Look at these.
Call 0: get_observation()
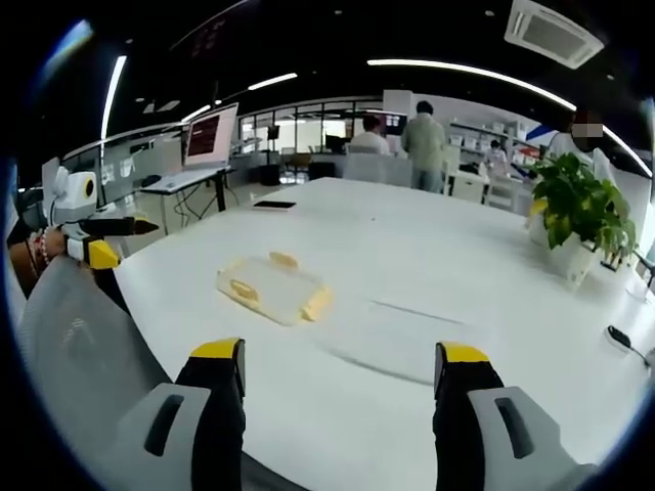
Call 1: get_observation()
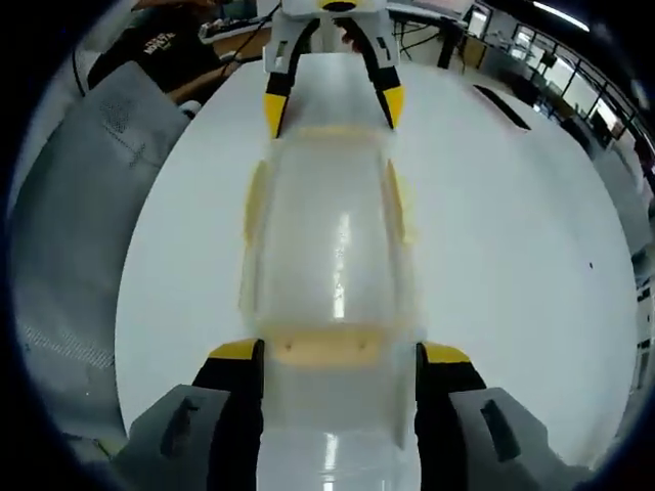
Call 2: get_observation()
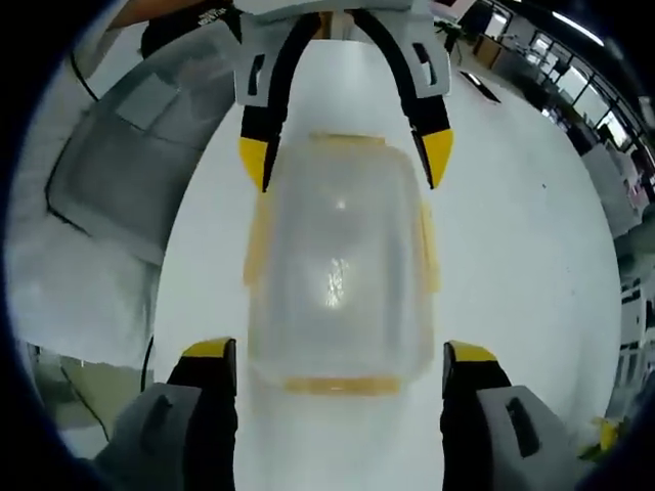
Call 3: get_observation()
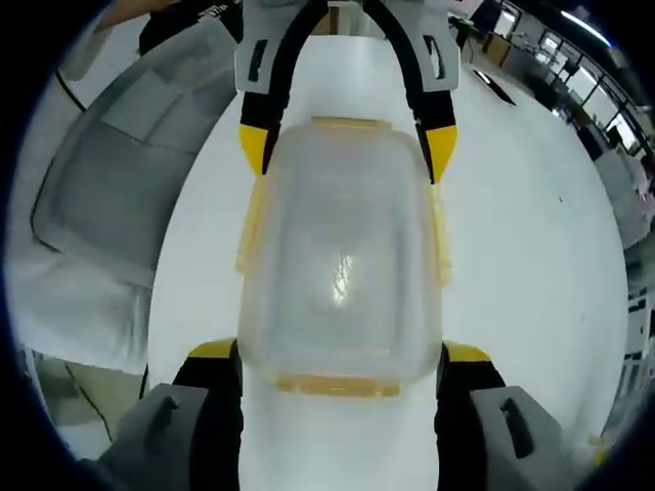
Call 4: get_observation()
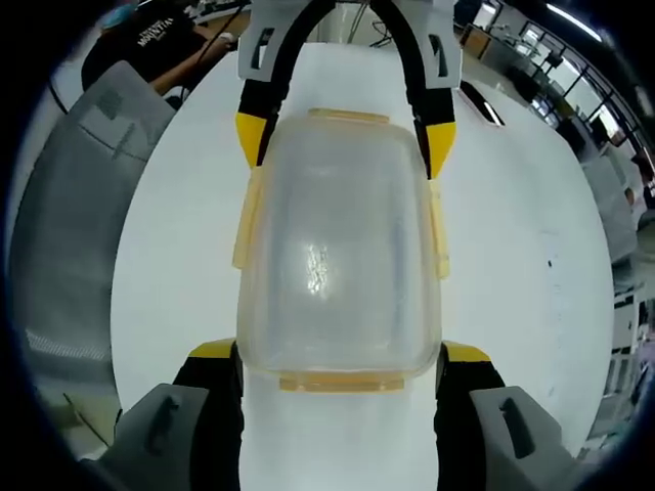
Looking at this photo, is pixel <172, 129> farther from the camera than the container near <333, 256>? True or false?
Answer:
True.
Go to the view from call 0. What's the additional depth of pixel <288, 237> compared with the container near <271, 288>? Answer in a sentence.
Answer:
With the container near <271, 288> set to zero depth, pixel <288, 237> sits at 6.8 inches.
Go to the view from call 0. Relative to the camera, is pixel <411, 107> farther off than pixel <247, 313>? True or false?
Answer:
True.
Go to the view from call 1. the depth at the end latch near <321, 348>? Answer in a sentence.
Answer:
Along the camera's viewing axis, the end latch near <321, 348> is 4.8 inches out.
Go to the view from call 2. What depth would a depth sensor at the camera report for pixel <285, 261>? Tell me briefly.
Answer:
The z-distance from the camera to pixel <285, 261> is 7.7 inches.
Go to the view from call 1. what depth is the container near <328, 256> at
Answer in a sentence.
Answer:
In camera coordinates, the container near <328, 256> has a depth of 5.7 inches.
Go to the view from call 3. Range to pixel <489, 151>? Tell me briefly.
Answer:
The depth of pixel <489, 151> is 9.3 inches.
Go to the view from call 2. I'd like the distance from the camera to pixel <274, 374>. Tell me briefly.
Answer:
Measured from the camera, pixel <274, 374> is 6.4 inches away.
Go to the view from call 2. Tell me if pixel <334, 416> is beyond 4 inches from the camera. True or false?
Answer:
True.
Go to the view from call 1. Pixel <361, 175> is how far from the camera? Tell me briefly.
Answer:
Measured from the camera, pixel <361, 175> is 6.8 inches away.
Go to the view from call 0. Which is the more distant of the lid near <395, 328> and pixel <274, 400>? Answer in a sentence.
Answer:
Looking at the lid near <395, 328> and pixel <274, 400>, the one further back is the lid near <395, 328>.
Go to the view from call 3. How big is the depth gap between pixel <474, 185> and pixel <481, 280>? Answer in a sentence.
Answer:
Relative to the camera, pixel <474, 185> is deeper than pixel <481, 280> by 1.4 inches.
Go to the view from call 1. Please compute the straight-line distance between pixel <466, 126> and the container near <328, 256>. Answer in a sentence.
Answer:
A string stretched from pixel <466, 126> to the container near <328, 256> would measure 10.3 inches.
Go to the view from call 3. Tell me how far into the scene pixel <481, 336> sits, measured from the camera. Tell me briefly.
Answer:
The camera is separated from pixel <481, 336> by 6.4 inches.
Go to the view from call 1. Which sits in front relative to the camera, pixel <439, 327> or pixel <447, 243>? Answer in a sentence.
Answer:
Weighing pixel <439, 327> against pixel <447, 243> for camera distance, the nearer is pixel <439, 327>.
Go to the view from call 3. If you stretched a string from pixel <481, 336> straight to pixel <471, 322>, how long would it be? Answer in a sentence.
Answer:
A string stretched from pixel <481, 336> to pixel <471, 322> would measure 0.8 inches.
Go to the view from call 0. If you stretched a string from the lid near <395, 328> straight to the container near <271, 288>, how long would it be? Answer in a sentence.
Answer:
The actual distance between the lid near <395, 328> and the container near <271, 288> is close to 7.7 inches.
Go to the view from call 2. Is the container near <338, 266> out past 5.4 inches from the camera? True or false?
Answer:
True.
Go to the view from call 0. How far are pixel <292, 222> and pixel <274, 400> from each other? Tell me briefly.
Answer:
As the crow flies, pixel <292, 222> to pixel <274, 400> is 19.0 inches.
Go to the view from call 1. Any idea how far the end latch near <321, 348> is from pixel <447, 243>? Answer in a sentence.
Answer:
The direct distance between the end latch near <321, 348> and pixel <447, 243> works out to 4.6 inches.
